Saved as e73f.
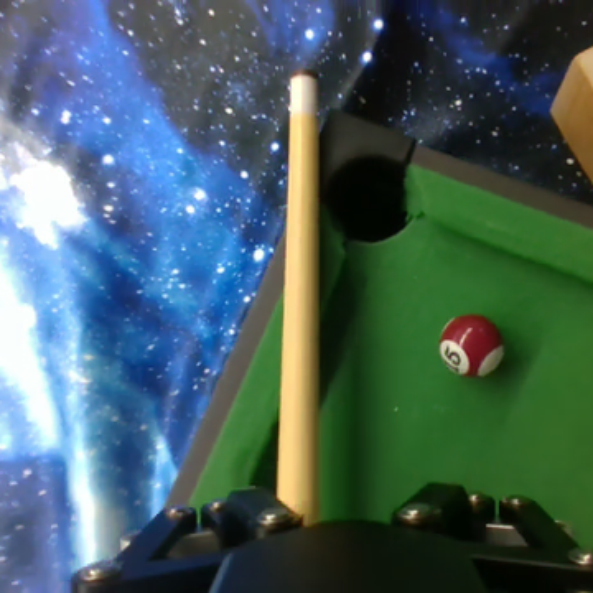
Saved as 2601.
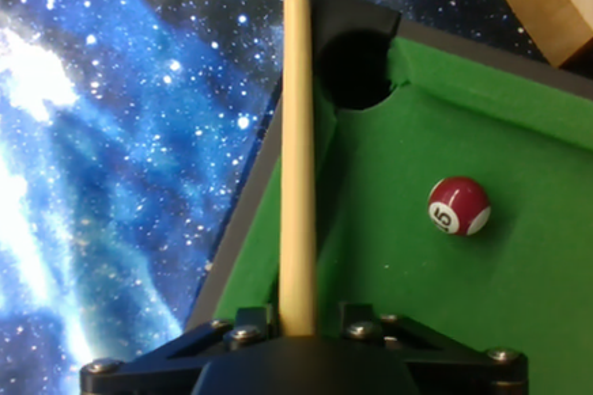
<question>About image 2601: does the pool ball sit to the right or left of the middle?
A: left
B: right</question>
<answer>B</answer>
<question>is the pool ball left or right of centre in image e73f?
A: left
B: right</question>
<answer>B</answer>
